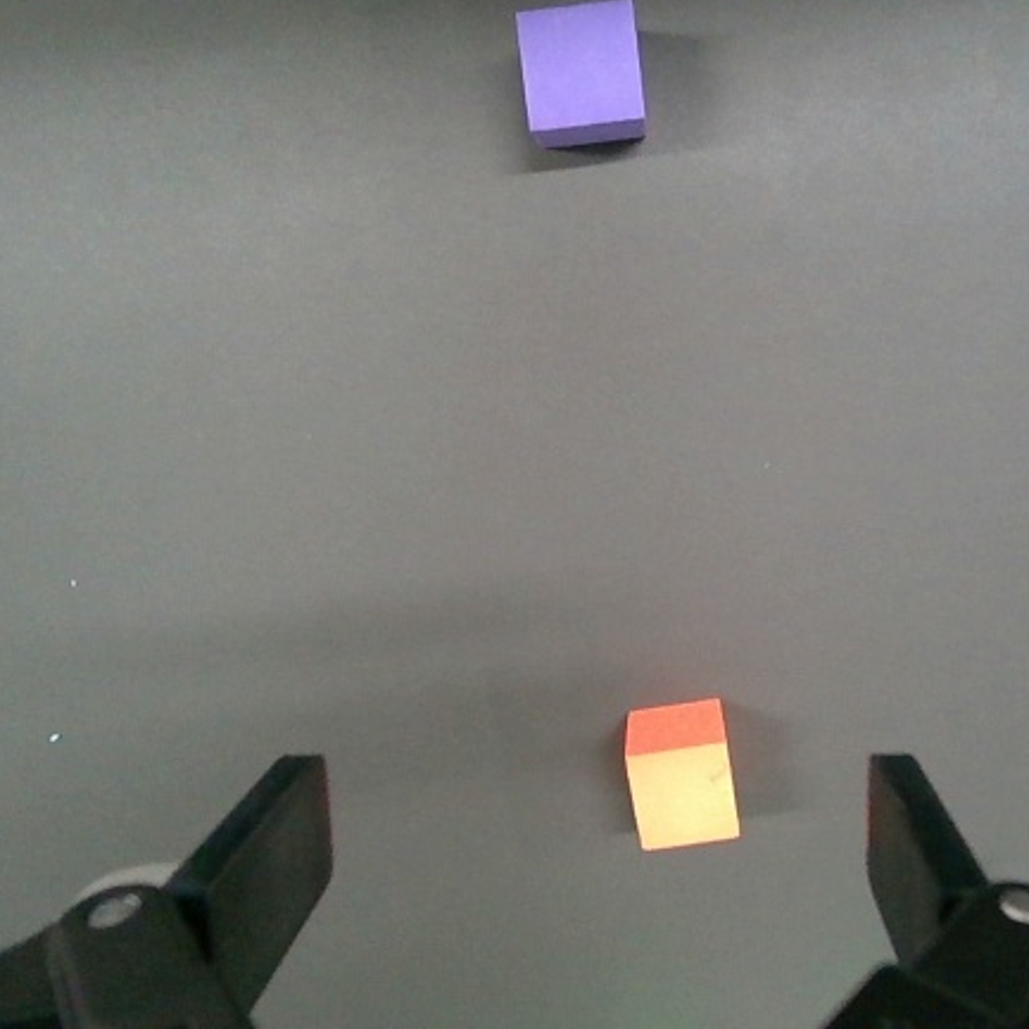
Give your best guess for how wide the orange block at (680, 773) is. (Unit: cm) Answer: 6.1 cm
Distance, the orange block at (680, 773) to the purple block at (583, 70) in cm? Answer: 39.4 cm
